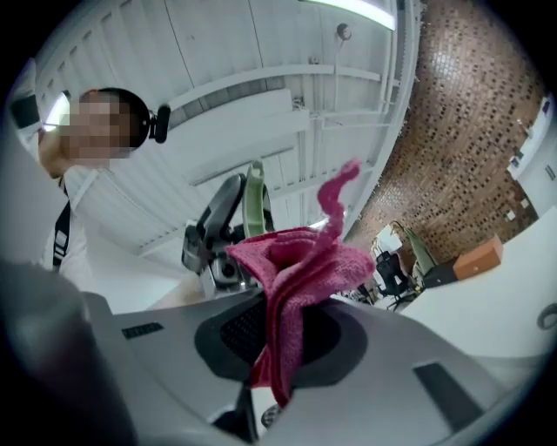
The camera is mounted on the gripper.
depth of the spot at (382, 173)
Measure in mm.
2243 millimeters.
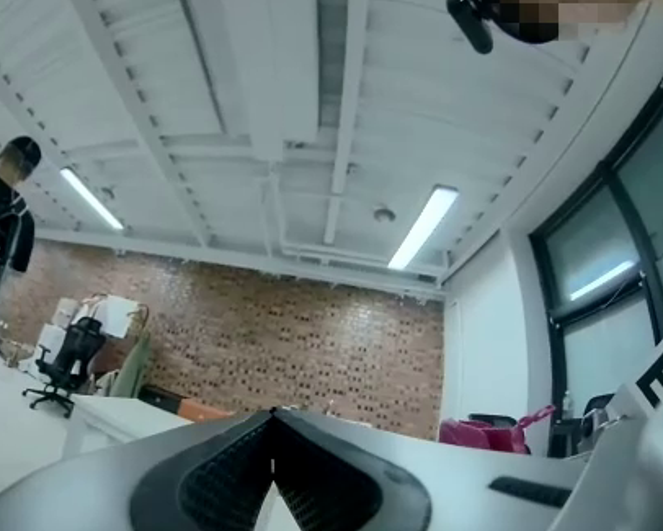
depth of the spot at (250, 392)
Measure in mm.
2422 millimeters.
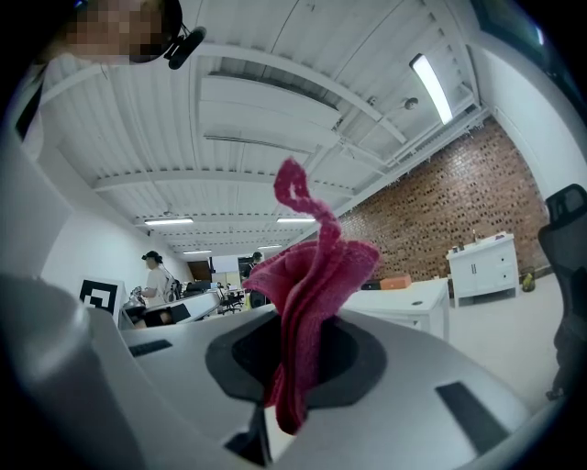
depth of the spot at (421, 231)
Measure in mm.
1998 millimeters.
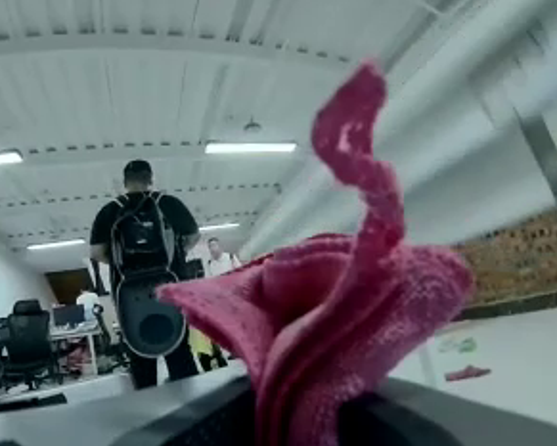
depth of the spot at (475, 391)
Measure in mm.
961 millimeters.
